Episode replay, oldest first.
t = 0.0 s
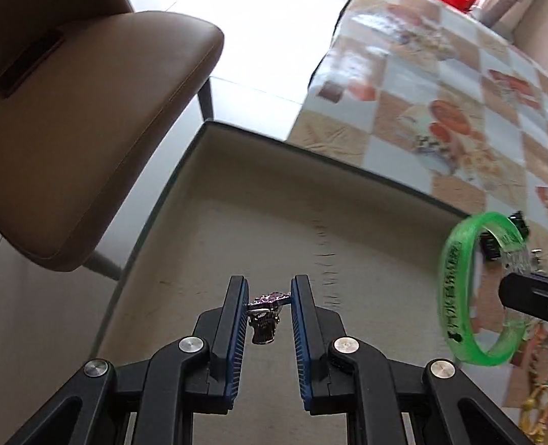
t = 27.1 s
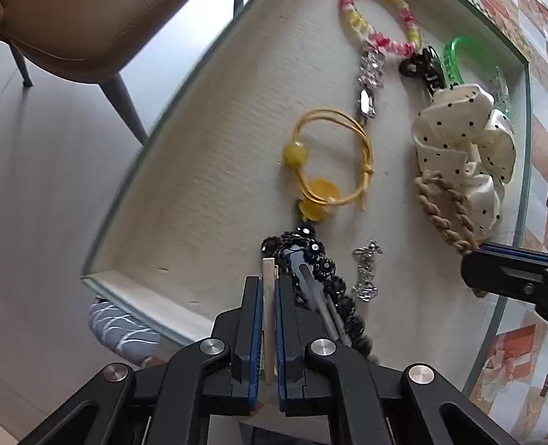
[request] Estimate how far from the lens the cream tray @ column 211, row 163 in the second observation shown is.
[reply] 15.1 centimeters.
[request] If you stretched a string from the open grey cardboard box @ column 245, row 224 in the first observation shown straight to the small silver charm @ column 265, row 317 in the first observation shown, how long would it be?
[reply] 9.8 centimeters.
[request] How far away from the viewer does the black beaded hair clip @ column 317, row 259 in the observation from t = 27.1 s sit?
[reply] 14.0 centimeters.
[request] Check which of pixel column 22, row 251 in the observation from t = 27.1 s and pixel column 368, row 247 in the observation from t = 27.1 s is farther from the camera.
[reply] Pixel column 22, row 251 in the observation from t = 27.1 s.
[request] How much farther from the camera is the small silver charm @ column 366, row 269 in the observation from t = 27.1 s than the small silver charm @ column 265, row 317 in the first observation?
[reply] 4.1 centimeters.
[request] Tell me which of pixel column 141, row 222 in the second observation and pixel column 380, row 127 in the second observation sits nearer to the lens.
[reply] Pixel column 141, row 222 in the second observation.
